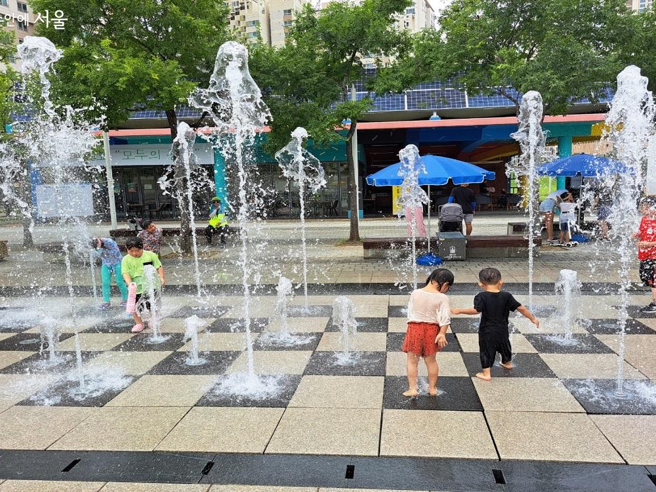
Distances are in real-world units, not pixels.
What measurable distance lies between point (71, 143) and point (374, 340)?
446 inches

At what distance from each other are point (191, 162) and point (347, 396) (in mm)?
19965

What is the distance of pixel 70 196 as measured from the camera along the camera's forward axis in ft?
59.9

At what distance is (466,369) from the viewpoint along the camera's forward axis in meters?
4.80

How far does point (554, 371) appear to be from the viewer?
184 inches

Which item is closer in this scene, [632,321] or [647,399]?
[647,399]

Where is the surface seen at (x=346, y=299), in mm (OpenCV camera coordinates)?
(207, 609, 5381)

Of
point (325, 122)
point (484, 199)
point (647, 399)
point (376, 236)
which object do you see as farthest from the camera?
point (484, 199)

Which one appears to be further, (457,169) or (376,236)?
(376,236)

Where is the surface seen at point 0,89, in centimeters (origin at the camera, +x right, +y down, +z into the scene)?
(-1054, -505, 1533)

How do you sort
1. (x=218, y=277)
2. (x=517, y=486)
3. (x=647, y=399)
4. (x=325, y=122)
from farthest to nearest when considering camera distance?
1. (x=325, y=122)
2. (x=218, y=277)
3. (x=647, y=399)
4. (x=517, y=486)

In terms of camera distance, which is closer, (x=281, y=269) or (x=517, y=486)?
(x=517, y=486)

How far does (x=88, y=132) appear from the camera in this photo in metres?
11.6

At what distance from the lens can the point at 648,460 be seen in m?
3.17

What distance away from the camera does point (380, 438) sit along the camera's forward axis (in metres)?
3.57

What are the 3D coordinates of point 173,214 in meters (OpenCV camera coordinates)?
(-8.14, -1.64, 24.95)

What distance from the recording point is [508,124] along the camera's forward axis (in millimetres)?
20801

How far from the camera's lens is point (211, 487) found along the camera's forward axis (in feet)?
10.2

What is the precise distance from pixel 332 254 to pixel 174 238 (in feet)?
18.2

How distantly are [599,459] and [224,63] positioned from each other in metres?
6.02

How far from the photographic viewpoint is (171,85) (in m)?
10.8

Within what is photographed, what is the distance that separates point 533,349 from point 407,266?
523cm

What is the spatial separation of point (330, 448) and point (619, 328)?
4384 millimetres
